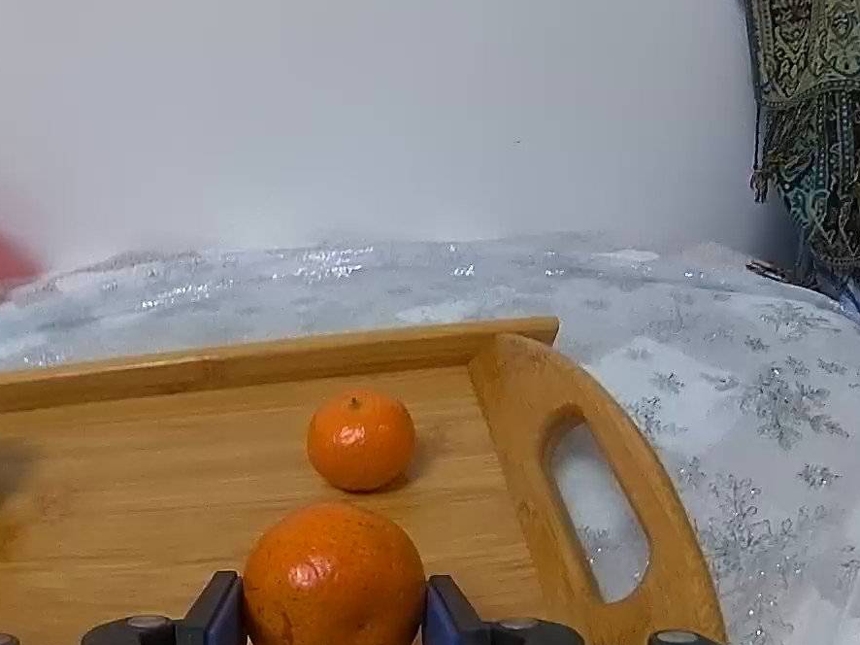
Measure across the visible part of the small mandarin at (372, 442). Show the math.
Real size ~ 3.7 cm
Edges: (306, 442), (415, 442)
Size in the image = 415 - 306 = 109 px
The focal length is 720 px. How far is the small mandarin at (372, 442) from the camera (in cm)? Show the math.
Depth = focal length * real size / size in the image = 720 * 3.7 / 109 = 24.4 cm
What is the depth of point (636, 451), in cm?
19.9
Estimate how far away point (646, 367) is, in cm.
32.6
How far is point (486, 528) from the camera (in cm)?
22.6
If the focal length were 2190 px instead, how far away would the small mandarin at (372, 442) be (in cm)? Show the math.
Depth = focal length * real size / size in the image = 2190 * 3.7 / 109 = 74.3 cm
